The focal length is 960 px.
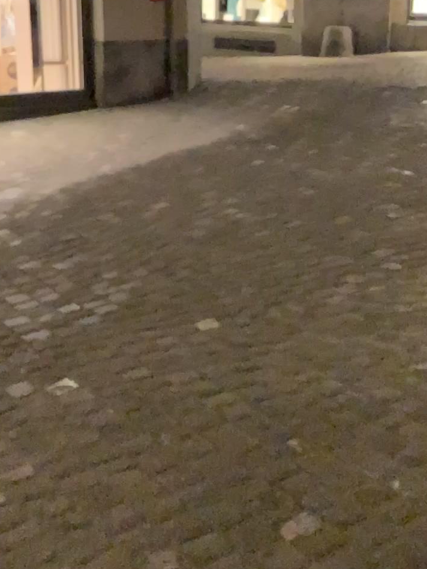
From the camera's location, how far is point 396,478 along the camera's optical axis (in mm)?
2373

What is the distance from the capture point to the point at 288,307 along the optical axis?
3554mm

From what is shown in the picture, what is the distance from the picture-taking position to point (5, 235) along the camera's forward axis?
479 centimetres

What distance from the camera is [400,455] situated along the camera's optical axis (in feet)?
8.12

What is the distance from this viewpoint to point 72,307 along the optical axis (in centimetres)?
372

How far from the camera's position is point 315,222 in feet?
15.1

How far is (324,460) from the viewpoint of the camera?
97.7 inches

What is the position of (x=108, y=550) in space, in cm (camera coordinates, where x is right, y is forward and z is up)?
(-24, 219, -60)

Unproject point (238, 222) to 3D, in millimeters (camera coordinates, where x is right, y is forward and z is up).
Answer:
(124, 4692, 303)

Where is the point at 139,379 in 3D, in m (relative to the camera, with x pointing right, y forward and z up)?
(-0.23, 3.04, -0.30)

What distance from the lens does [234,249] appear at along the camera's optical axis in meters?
4.29

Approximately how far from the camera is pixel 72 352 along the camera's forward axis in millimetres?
3301
